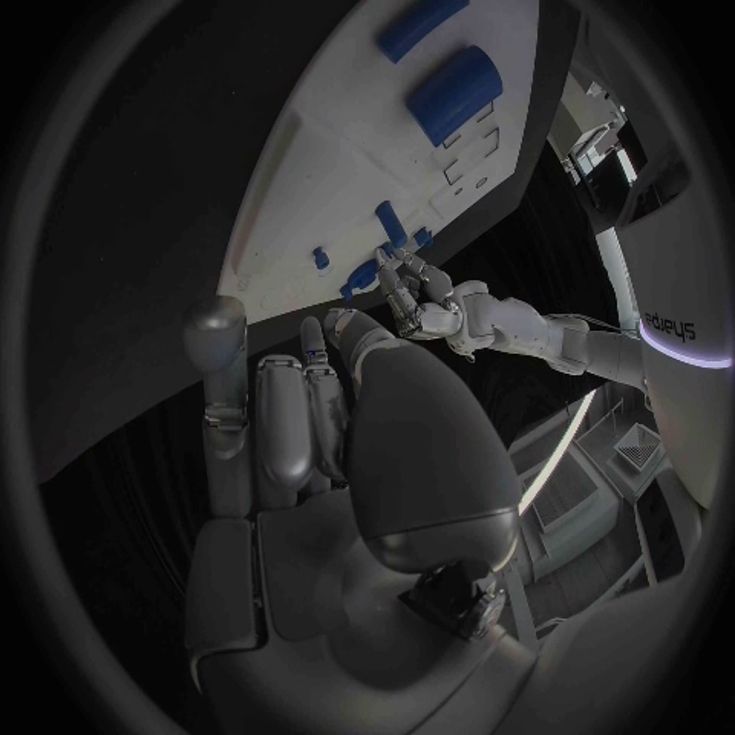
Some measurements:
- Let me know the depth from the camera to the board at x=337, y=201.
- It's 13.8 centimetres away.
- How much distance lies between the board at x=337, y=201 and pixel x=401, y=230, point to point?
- roughly 6.7 centimetres
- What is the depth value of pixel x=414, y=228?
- 28.6 centimetres, roughly.
